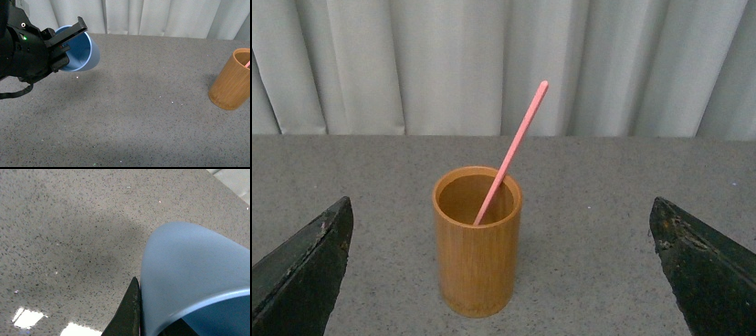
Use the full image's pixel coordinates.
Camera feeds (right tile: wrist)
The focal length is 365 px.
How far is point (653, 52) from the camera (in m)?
0.61
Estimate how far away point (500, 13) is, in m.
0.54
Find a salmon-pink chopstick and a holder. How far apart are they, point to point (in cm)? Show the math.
Salmon-pink chopstick: at (512, 150), depth ≈ 33.6 cm
Holder: at (479, 254), depth ≈ 30.8 cm
Difference in the image plane ≈ 9.2 cm
Depth difference = 33.6 − 30.8 = 2.8 cm
Total distance = √(difference in the image plane² + depth difference²) = √(9.2² + 2.8²) = 9.6 cm
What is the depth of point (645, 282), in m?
0.39
